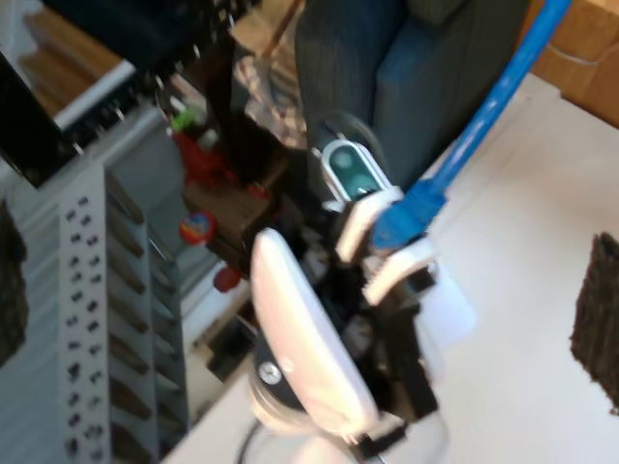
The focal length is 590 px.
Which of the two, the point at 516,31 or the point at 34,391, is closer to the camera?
the point at 516,31

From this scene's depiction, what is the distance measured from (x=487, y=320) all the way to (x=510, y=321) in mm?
59

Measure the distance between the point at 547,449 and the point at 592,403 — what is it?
168 millimetres

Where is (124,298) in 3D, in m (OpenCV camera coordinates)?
(-1.126, 0.401, 3.468)

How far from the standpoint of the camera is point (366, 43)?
3.845ft

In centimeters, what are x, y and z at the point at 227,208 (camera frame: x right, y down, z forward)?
(-58.7, -14.2, 389.0)

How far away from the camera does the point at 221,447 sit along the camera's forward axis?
139.1 centimetres

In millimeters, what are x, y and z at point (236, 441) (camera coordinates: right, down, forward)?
(-188, 498, 1393)

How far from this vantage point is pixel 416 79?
129.5 cm

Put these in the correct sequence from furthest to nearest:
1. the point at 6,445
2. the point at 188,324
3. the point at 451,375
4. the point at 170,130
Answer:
the point at 188,324
the point at 170,130
the point at 6,445
the point at 451,375

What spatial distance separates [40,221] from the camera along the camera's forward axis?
365.6 centimetres

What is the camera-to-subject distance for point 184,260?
4.64 m

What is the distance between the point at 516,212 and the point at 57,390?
2.24 meters

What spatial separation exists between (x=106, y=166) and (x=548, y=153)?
2942mm

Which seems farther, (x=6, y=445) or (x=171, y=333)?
(x=171, y=333)

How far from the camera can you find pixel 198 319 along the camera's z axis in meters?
4.40

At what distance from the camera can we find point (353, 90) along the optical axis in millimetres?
1223

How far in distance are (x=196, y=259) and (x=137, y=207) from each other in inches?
24.23

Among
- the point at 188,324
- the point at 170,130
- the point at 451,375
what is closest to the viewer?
the point at 451,375

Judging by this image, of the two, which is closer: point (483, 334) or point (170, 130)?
point (483, 334)

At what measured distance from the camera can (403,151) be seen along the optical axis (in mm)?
1573

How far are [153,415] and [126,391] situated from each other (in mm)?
319

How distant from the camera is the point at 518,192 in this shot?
72.07 inches
